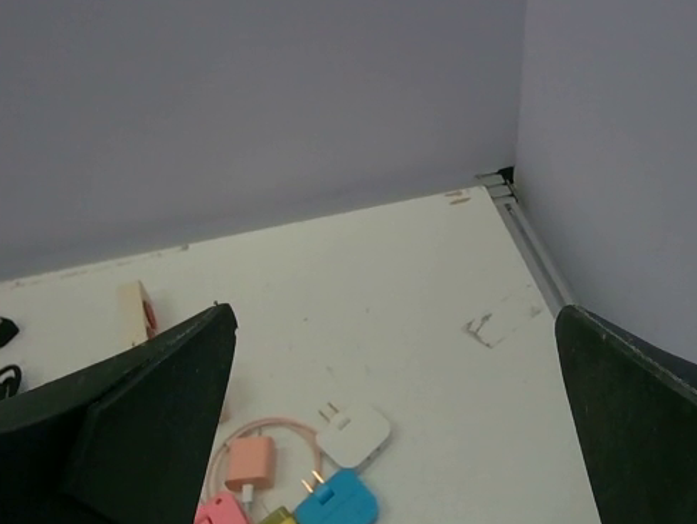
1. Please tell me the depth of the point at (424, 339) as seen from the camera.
0.641 meters
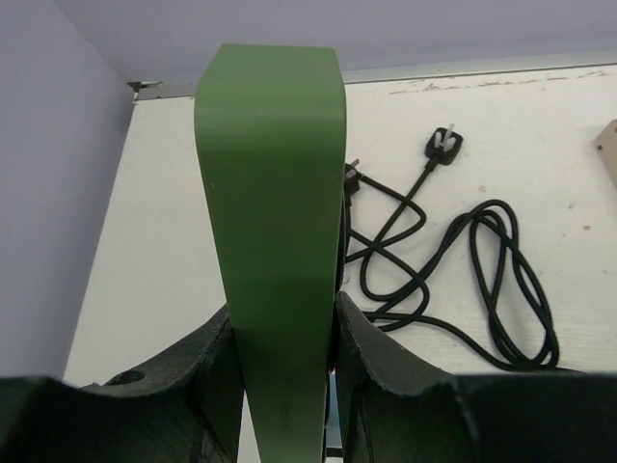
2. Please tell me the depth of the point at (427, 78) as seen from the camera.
0.484 meters
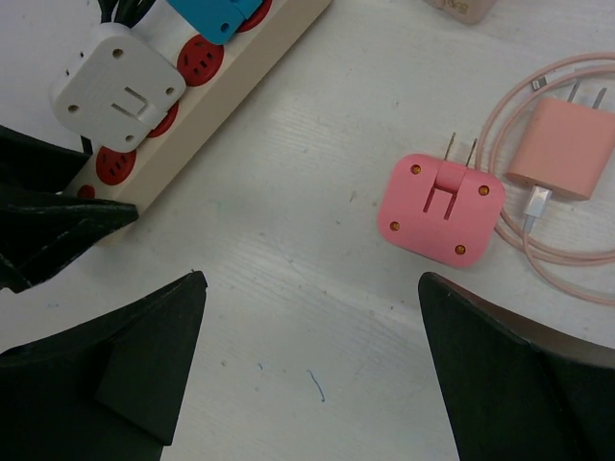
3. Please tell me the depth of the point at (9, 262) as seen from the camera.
0.213 meters
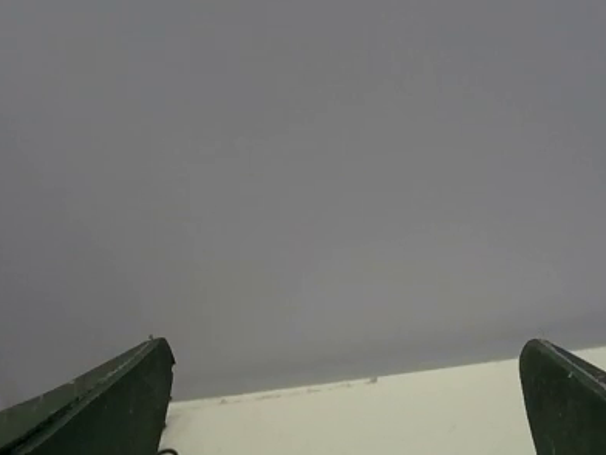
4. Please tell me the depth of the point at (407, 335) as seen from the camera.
0.834 meters
